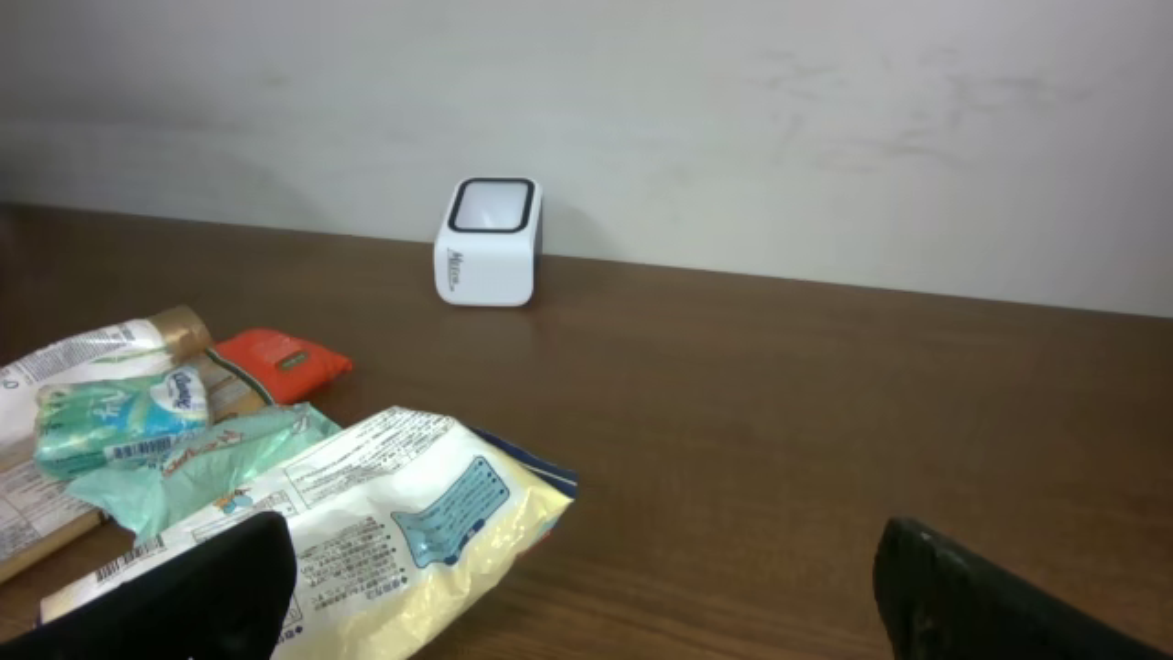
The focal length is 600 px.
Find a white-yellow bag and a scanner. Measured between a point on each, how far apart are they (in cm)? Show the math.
White-yellow bag: at (383, 523), depth ~ 27.1 cm
Scanner: at (490, 239), depth ~ 53.0 cm
Difference in the image plane ~ 16.9 cm
Depth difference = 53.0 - 27.1 = 25.9 cm
Distance = sqrt(difference in the image plane**2 + depth difference**2) = sqrt(16.9**2 + 25.9**2) = 30.9 cm
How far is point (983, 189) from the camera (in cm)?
52.6
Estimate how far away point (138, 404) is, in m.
0.32
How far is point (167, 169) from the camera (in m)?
0.75
